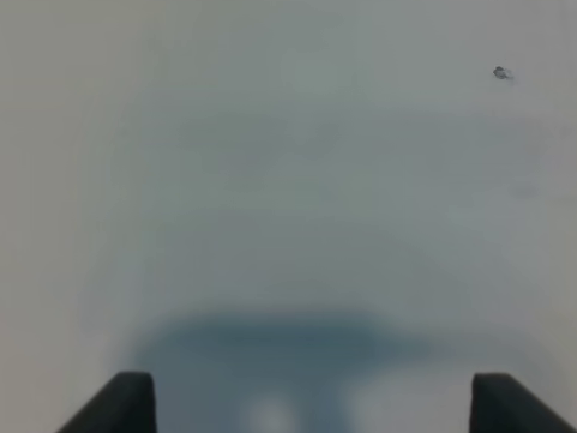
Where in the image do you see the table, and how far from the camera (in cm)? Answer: (271,164), 36.7 centimeters
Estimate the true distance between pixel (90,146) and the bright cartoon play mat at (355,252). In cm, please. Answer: bright cartoon play mat not visible
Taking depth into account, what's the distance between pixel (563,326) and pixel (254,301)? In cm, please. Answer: 14.0 centimeters
